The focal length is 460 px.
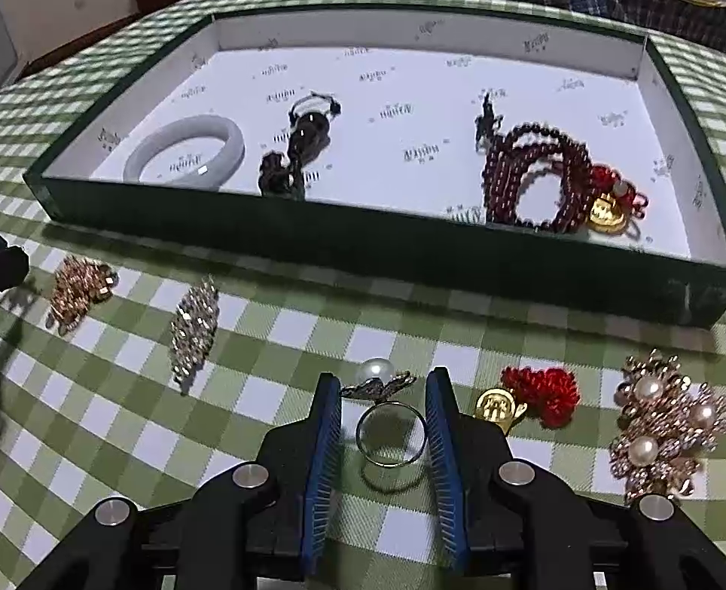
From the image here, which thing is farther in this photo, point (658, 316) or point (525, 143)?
point (525, 143)

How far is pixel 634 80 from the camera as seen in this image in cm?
24.8

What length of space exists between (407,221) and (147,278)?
4.59 inches

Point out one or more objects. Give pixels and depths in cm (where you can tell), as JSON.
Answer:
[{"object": "tray", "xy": [379, 238], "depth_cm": 15.2}, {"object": "pearl ring", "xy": [390, 432]}]

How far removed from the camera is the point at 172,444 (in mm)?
139

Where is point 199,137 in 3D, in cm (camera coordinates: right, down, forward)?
(-9.5, -8.9, 24.4)

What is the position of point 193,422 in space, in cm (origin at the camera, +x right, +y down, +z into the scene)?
(-5.7, 4.3, 14.3)

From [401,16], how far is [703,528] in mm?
325

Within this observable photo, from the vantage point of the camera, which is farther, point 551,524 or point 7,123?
point 7,123

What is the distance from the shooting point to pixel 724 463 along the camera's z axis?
0.111 m

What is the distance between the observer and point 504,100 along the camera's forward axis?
0.781 ft

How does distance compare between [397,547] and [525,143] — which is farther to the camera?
[525,143]

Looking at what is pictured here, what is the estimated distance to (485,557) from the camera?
6.3cm

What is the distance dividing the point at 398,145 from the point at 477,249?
99 mm

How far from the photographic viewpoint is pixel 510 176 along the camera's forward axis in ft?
0.600

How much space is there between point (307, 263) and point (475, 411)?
8.6 centimetres

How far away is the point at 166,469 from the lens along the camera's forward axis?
0.134m

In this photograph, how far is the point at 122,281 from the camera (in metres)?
0.185
